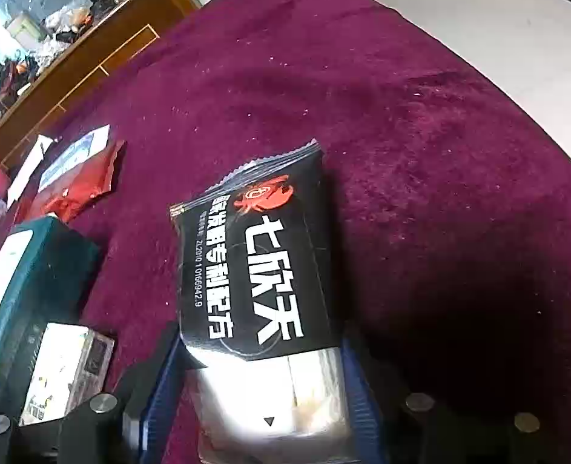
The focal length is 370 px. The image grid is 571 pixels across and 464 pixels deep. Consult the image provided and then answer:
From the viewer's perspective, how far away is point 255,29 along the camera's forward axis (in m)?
0.364

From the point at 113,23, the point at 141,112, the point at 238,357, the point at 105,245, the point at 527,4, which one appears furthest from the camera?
the point at 527,4

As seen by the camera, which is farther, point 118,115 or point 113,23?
point 113,23

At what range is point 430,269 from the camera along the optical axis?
5.16 inches

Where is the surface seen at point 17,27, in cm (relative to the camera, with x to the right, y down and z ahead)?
(-96.7, -75.7, 94.5)

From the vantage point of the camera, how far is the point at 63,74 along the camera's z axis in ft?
3.180

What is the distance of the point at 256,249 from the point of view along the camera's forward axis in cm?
11.7

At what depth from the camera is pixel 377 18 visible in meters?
0.258

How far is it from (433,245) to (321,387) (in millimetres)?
73

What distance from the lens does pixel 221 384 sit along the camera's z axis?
9.9 centimetres

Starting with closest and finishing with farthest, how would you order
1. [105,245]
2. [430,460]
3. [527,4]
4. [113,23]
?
[430,460] → [105,245] → [113,23] → [527,4]

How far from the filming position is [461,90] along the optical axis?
169 mm

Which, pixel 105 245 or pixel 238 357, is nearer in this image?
pixel 238 357

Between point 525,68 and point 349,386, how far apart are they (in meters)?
1.534

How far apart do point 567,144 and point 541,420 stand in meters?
1.182

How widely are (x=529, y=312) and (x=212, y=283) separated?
0.106m

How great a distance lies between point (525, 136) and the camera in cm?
13.9

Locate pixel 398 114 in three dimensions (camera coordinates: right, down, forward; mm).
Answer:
(59, -61, 181)

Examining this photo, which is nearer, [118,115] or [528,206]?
[528,206]

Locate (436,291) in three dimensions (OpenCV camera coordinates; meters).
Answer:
(0.055, 0.021, 0.125)

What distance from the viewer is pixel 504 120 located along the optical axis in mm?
148

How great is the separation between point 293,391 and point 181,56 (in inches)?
18.02

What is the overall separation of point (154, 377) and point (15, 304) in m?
0.154
